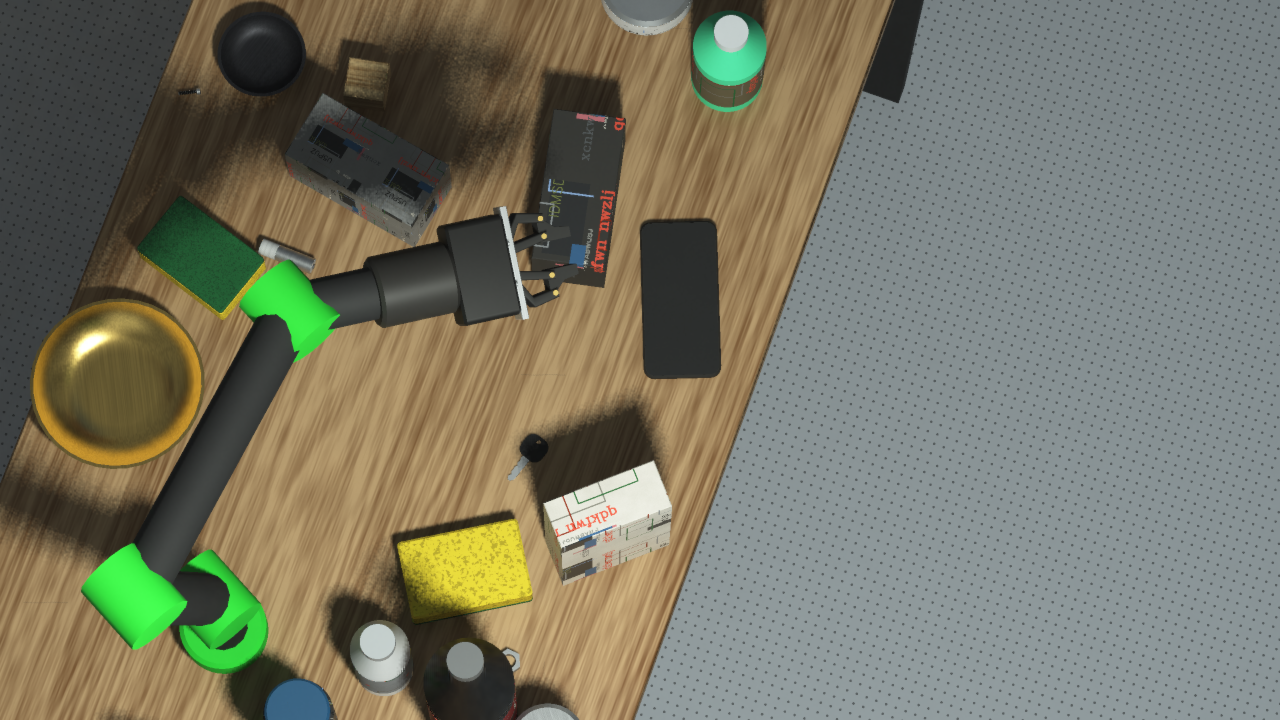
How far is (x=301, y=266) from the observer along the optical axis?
429.6 centimetres

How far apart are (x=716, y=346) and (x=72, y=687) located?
64.0 centimetres

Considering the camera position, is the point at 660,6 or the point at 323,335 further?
the point at 660,6

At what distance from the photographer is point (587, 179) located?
4251mm

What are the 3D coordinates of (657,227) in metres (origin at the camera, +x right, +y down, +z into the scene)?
(0.016, -0.118, 4.311)

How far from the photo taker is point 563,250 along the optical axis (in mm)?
4236

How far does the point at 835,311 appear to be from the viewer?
16.525 ft

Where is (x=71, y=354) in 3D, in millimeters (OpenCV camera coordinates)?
(-502, -5, 4279)

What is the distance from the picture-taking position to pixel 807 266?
5047mm

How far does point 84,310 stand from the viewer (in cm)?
426.9

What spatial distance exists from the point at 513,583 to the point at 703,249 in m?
0.350

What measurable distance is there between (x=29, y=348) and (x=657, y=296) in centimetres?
97.3

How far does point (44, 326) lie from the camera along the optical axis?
197.87 inches

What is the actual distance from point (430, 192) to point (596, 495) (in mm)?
341

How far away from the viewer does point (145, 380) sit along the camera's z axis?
4.280m

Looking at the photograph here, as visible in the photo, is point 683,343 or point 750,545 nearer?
point 683,343

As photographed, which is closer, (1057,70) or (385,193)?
(385,193)

